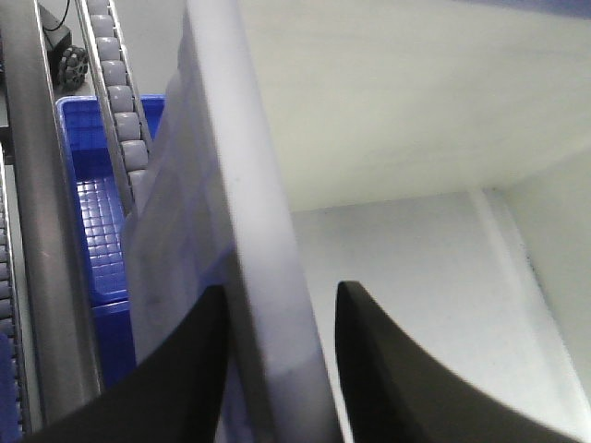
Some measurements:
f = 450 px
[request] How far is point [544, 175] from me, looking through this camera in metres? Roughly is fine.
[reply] 0.40
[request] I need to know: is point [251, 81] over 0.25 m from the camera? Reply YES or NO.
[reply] NO
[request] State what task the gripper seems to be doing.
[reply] The gripper seems to be handling a package or bag close to the camera.
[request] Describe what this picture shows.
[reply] A close-up view past two dark gripper fingertips shows a large, smooth, pale item with a shiny grey side, with rollers and a plastic crate at the left.
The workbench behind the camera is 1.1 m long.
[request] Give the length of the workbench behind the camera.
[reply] 1.1 m
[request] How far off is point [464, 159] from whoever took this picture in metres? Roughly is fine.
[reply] 0.35
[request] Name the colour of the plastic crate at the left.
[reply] The crate is blue.
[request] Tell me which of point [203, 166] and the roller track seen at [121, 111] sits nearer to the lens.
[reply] point [203, 166]
